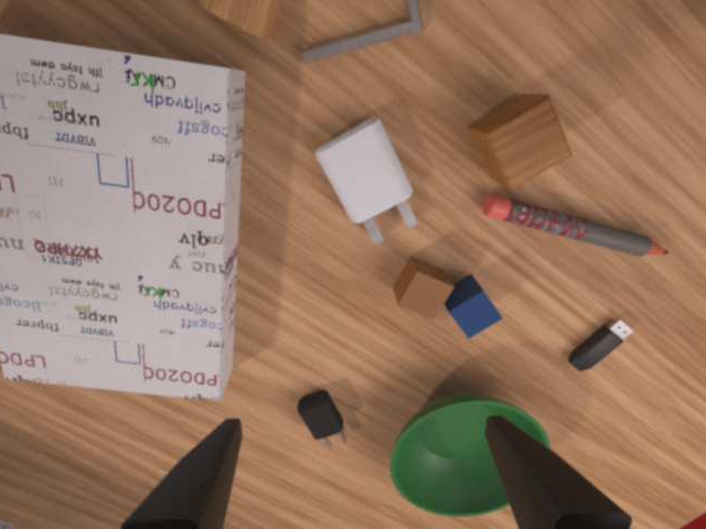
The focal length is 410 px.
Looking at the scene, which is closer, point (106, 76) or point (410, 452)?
point (106, 76)

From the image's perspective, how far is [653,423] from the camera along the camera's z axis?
1.075ft

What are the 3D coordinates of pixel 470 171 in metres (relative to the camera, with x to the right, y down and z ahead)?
(0.068, -0.055, 0.244)

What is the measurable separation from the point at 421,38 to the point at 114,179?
17.4 centimetres

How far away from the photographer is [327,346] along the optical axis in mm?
289

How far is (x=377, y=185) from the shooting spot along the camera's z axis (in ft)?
0.75

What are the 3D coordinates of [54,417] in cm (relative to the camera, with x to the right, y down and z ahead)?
(-22.9, 11.7, 30.6)

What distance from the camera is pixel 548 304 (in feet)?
0.92

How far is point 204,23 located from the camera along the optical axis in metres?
0.21

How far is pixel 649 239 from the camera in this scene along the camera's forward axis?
254 mm

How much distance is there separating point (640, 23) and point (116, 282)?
12.27 inches

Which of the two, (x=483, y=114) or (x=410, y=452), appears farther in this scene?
(x=410, y=452)

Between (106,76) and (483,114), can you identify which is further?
(483,114)

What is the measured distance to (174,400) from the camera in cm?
30.3

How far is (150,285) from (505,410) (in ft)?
0.83

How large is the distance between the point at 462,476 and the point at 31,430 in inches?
13.34

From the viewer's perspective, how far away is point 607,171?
24.7 centimetres

